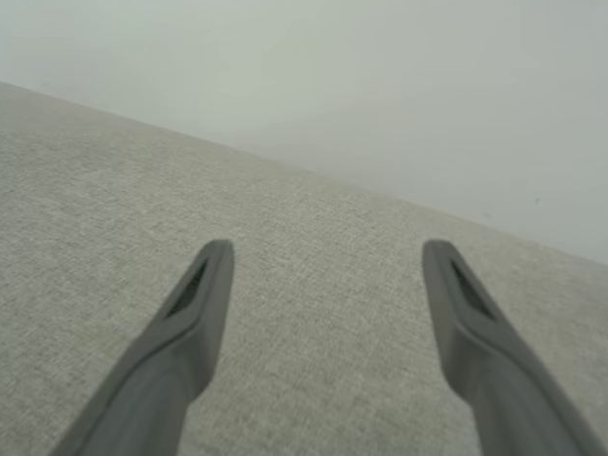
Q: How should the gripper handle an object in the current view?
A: No object is available to grasp.
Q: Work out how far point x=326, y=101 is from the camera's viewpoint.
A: 51.2 centimetres
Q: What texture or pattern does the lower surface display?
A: It has a fine, mottled grey texture.
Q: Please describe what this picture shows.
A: Two blurred, dark grey gripper fingers extend over an otherwise empty, speckled grey surface, with a plain pale area behind it.
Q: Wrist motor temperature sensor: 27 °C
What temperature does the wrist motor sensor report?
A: 27 °C
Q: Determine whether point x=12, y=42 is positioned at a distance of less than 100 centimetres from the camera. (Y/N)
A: Y
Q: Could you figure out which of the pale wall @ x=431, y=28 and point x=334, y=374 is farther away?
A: the pale wall @ x=431, y=28
